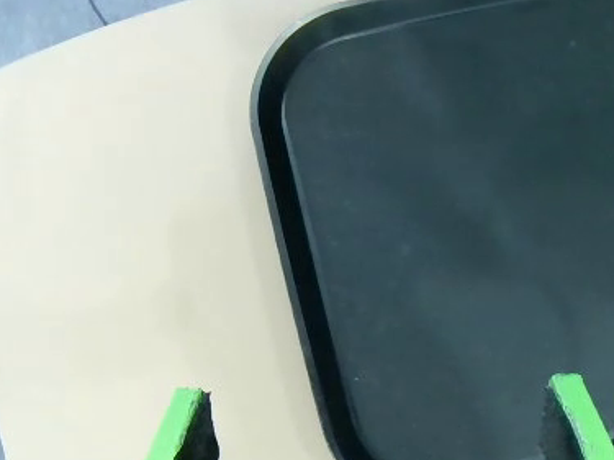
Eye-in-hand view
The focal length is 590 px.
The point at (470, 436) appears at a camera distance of 26 cm.
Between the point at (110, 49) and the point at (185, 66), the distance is 5 cm.
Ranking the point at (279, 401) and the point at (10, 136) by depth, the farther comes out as the point at (10, 136).
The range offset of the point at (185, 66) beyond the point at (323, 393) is 5 cm.
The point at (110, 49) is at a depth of 33 cm.
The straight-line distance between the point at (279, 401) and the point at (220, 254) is 8 cm.
